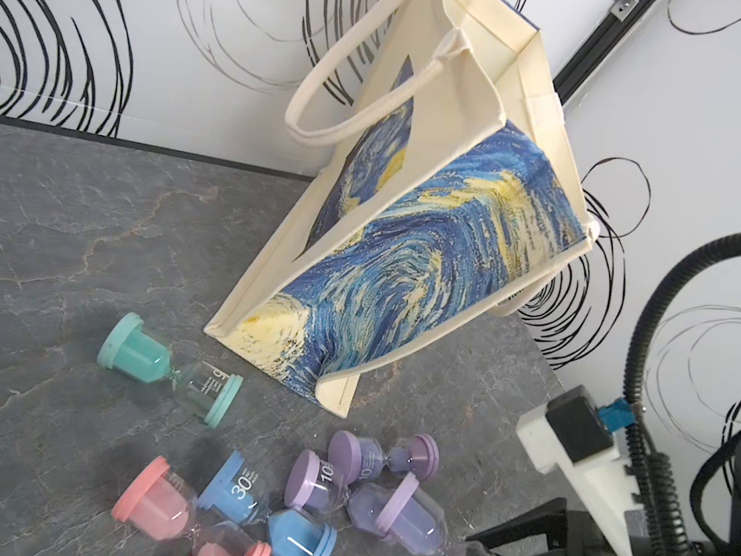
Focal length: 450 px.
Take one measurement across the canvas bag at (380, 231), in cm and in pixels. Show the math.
True span ≈ 42.2 cm
Endpoints: (254, 365), (546, 58)
Span in the image = sqrt((546 - 254)^2 + (365 - 58)^2) = 424 px
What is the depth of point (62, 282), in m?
0.367
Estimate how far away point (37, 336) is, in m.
0.334
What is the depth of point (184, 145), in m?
0.566
